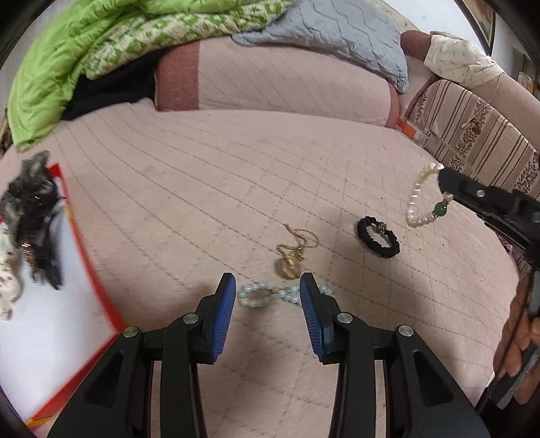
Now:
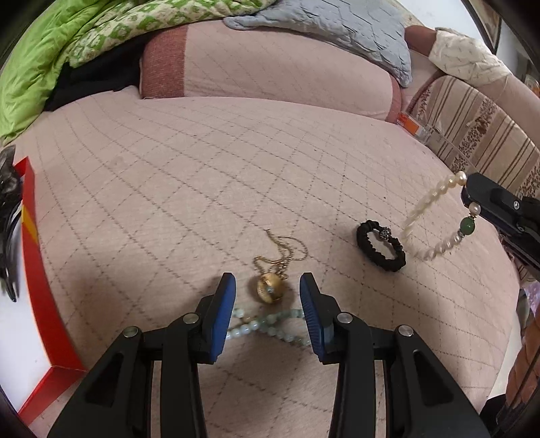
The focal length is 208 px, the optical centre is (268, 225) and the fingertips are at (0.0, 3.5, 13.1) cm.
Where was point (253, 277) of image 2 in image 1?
[278, 259]
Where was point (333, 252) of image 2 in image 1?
[339, 241]
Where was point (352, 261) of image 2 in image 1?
[354, 248]
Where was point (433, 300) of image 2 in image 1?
[426, 282]
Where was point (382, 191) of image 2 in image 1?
[380, 192]
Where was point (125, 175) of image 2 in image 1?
[160, 181]
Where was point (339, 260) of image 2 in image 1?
[343, 248]
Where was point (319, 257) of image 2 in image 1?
[327, 245]
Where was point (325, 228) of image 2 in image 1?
[331, 223]
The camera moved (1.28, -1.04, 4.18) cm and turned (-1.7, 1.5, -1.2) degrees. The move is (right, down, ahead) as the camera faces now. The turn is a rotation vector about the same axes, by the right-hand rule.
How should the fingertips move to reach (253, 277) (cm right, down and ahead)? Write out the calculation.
In image 1: (278, 259)
Lens distortion: small
With the camera's turn undone = (278, 259) rotated by (1.7, -1.5, 1.2) degrees = (272, 253)
Shift in y = 253 - 277 = -24 px
Pixels from centre = 253 - 225 = 28 px
Depth = (focal length · move down - pixels from centre · move ahead) / shift = (208 · (-1.04) - 28 · 4.18) / (-24) = (-216.32 - 117.04) / (-24) = -333.36 / (-24) = 13.9 cm
Right of the camera = (x - centre x) · depth / focal length = (253 - 268) · 13.9 / 208 = -1.0 cm
Down from the camera = (y - centre y) · depth / focal length = (277 - 225) · 13.9 / 208 = 3.5 cm
From the fingertips = (right, down, depth) - fingertips = (-1.0, 3.5, 13.9) - (0.0, 3.5, 13.1) = (-1.0, 0.0, 0.8) cm
Between the fingers? maybe
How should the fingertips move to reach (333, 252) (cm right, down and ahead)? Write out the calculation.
In image 1: (339, 241)
Lens distortion: small
With the camera's turn undone = (339, 241) rotated by (1.7, -1.5, 1.2) degrees = (333, 236)
Shift in y = 236 - 252 = -16 px
Pixels from centre = 236 - 225 = 11 px
Depth = (focal length · move down - pixels from centre · move ahead) / shift = (208 · (-1.04) - 11 · 4.18) / (-16) = (-216.32 - 45.98) / (-16) = -262.3 / (-16) = 16.4 cm
Right of the camera ≈ 5.4 cm
Down from the camera ≈ 2.2 cm
From the fingertips = (right, down, depth) - fingertips = (5.4, 2.2, 16.4) - (0.0, 3.5, 13.1) = (5.4, -1.3, 3.3) cm
Between the fingers? no
